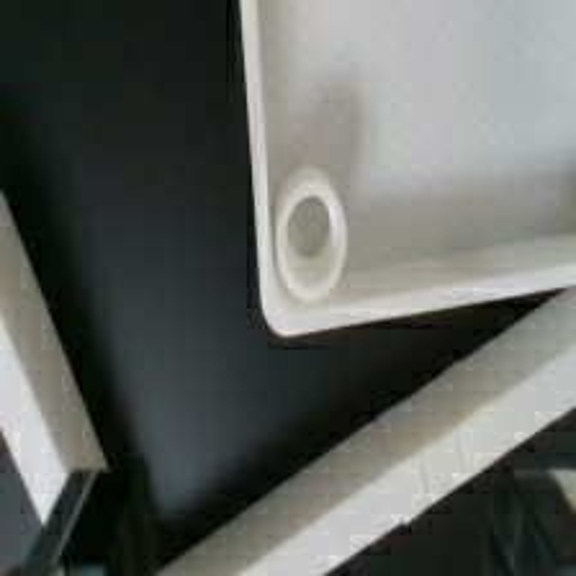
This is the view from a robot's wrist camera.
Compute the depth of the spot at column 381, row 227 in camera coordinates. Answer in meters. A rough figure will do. About 0.22 meters.
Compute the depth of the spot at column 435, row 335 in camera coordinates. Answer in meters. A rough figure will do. About 0.23 meters.
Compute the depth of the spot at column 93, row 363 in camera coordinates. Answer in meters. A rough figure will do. About 0.23 meters.
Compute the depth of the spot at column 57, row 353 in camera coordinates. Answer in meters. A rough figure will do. About 0.22 meters.
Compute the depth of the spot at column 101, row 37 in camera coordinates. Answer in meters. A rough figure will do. About 0.20 meters.
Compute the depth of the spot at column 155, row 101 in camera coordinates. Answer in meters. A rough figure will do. About 0.20 meters.
